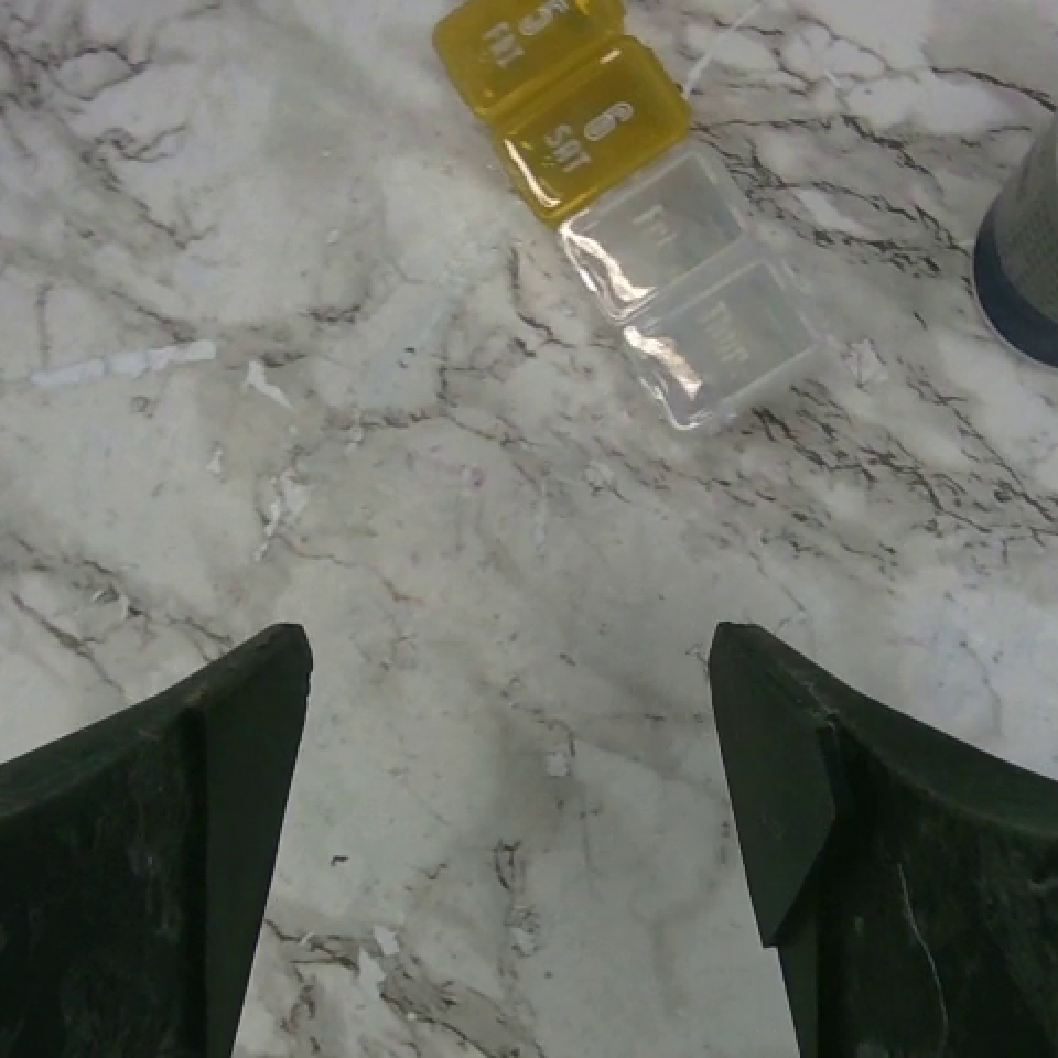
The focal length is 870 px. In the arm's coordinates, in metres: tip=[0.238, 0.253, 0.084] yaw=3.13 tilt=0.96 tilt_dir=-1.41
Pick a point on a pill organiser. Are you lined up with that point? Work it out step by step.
Pill organiser: at (580, 109)
Going straight down, the gripper lands at: (584, 622)
Offset right in the picture: about 0.006 m
Offset up in the picture: about 0.116 m
Picture right, in the arm's axes = (cos(yaw), sin(yaw)) = (cos(3.13), sin(3.13)) = (-1.000, 0.012)
Picture up, in the arm's axes = (-sin(yaw), cos(yaw)) = (-0.012, -1.000)
Move = offset right * picture right + offset up * picture up = 0.006 * (-1.000, 0.012) + 0.116 * (-0.012, -1.000) = (-0.007, -0.116) m
New position = tip + move = (0.238, 0.253) + (-0.007, -0.116) = (0.231, 0.137) m
Distance to move = sqrt((-0.007)^2 + (-0.116)^2) = 0.116 m
Lined up (within 0.02 m)? 0.116 >= 0.02, so no
